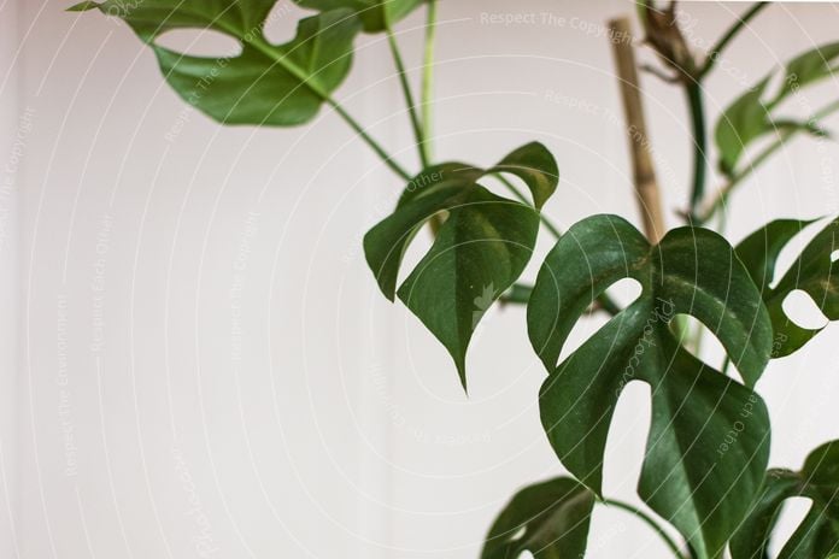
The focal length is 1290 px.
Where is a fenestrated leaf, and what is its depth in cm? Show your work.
Pixel: (649, 351)
Edge pixels: (598, 216), (723, 543)
Apparent size = sqrt((723 - 598)**2 + (543 - 216)**2) = 350 px
Actual size ~ 13.6 cm
Distance = focal length * actual size / apparent size = 1290 * 13.6 / 350 = 50.1 cm
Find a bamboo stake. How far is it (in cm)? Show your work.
Pixel: (638, 130)
Edge pixels: (619, 19), (655, 243)
Apparent size = sqrt((655 - 619)**2 + (243 - 19)**2) = 227 px
Actual size ~ 10.8 cm
Distance = focal length * actual size / apparent size = 1290 * 10.8 / 227 = 61.4 cm
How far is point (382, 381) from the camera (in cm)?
68.4
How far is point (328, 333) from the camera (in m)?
0.679
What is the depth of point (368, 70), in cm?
67.1
